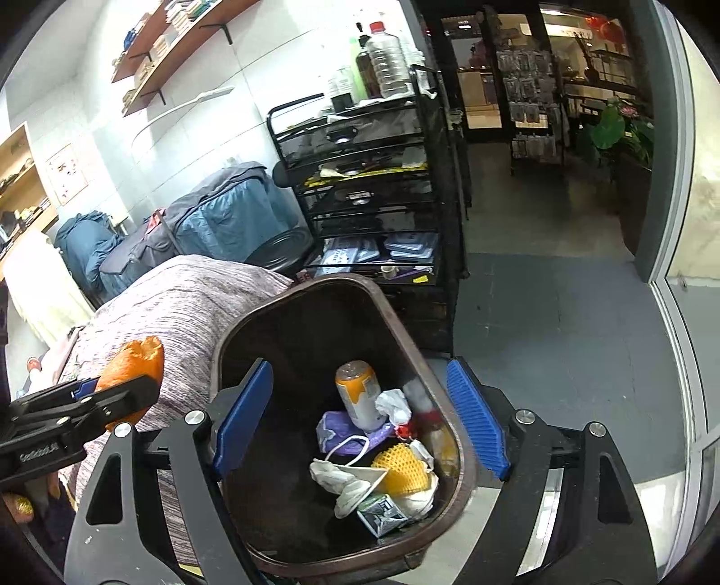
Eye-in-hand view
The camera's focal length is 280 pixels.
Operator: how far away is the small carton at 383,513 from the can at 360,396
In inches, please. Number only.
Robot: 7.0
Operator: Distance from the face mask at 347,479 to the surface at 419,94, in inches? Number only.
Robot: 24.9
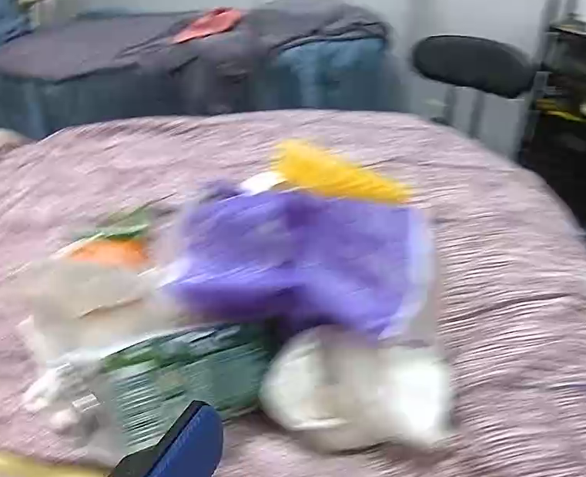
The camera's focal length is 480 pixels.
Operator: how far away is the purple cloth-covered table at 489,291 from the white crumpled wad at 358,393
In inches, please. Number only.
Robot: 5.3
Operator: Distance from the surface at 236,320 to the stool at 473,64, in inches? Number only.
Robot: 38.9
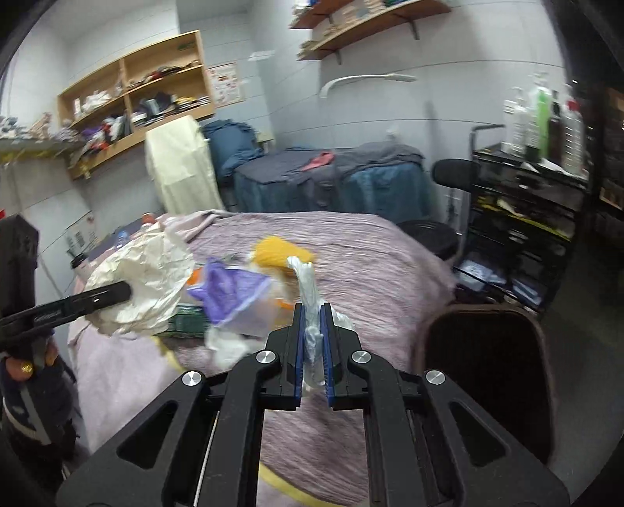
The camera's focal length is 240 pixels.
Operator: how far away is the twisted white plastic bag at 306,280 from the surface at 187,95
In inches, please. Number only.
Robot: 90.2
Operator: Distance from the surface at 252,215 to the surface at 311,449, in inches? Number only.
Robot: 25.9
